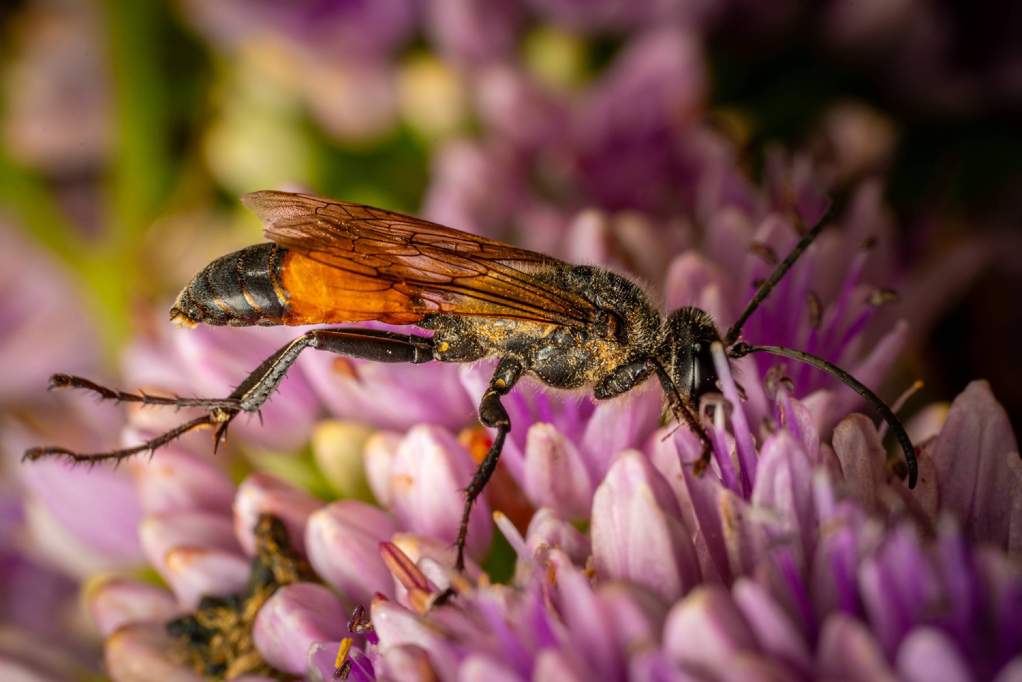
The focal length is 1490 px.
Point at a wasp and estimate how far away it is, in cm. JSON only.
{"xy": [461, 320], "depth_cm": 5.8}
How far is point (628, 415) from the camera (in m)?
0.06
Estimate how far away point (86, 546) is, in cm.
6.2
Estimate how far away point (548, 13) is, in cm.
7.4
